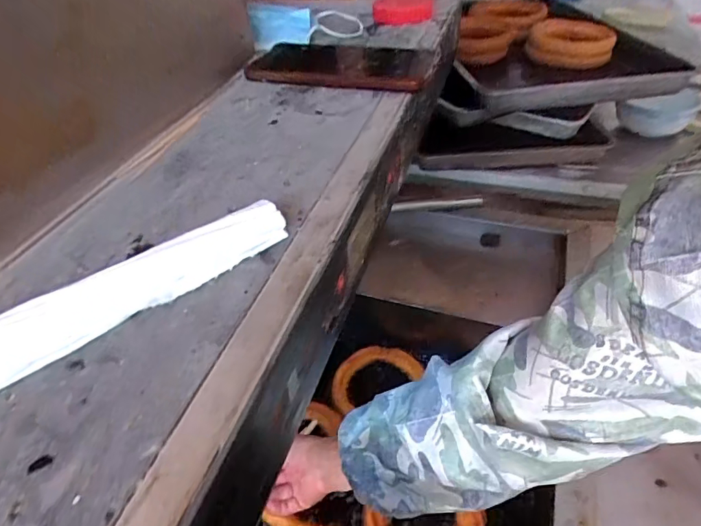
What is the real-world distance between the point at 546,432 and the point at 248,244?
0.282 meters

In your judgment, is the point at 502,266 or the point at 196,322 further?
the point at 502,266

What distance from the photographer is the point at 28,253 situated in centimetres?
25.1

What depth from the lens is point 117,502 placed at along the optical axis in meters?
0.154

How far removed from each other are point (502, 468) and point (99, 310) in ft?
1.089

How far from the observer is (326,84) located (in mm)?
400

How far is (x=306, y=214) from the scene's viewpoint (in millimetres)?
269

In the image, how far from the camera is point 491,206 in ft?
2.926

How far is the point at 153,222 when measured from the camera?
0.270 m

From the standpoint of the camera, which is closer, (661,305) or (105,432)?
(105,432)

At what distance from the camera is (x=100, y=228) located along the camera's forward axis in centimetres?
26.7

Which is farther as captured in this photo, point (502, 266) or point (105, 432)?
point (502, 266)

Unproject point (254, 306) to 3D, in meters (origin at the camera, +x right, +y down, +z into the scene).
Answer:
(-0.044, 0.020, 0.217)

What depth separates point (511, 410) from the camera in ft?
1.242

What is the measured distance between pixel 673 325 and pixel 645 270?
0.033 metres

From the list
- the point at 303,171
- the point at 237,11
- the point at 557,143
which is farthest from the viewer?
the point at 557,143

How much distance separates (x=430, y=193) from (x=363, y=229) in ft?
1.980

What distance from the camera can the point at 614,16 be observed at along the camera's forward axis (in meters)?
1.786

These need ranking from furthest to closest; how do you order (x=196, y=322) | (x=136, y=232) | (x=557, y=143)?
(x=557, y=143) → (x=136, y=232) → (x=196, y=322)

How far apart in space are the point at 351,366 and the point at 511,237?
0.386 metres

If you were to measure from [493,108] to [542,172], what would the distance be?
6.51 inches

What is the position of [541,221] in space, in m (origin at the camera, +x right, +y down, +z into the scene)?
(0.351, -0.077, 0.878)

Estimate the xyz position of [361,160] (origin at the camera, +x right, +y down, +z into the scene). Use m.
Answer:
(0.007, -0.066, 0.307)
